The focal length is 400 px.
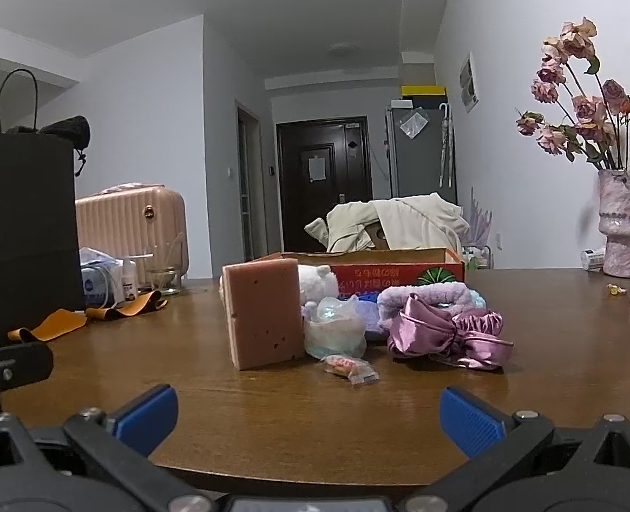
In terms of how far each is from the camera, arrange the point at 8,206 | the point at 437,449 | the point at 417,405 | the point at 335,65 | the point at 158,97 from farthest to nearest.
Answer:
the point at 335,65 → the point at 158,97 → the point at 8,206 → the point at 417,405 → the point at 437,449

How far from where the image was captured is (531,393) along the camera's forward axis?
0.266 meters

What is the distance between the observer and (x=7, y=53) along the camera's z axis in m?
2.215

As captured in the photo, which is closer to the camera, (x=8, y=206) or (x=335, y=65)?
(x=8, y=206)

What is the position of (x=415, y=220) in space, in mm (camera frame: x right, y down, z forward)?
(361, -131, 1424)

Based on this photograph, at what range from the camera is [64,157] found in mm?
588

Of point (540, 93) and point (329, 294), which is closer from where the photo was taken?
point (329, 294)

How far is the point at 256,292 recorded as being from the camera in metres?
0.369

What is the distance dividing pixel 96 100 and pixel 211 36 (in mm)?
1192

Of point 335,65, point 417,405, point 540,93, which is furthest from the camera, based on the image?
point 335,65

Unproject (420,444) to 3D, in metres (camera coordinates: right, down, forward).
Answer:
(0.064, 0.112, 0.219)

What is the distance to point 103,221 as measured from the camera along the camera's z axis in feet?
2.768

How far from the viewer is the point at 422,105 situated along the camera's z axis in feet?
10.541

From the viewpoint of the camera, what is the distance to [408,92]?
3307mm

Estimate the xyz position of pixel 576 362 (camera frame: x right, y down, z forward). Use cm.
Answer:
(24.4, 9.3, 30.7)

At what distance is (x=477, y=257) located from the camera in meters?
2.199

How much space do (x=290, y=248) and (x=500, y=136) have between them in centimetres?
366.2

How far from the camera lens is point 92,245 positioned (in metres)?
0.845

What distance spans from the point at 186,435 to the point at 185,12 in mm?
3510

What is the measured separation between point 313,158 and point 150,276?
451.0 cm

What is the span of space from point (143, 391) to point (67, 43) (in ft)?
12.600

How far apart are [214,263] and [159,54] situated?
1.896m
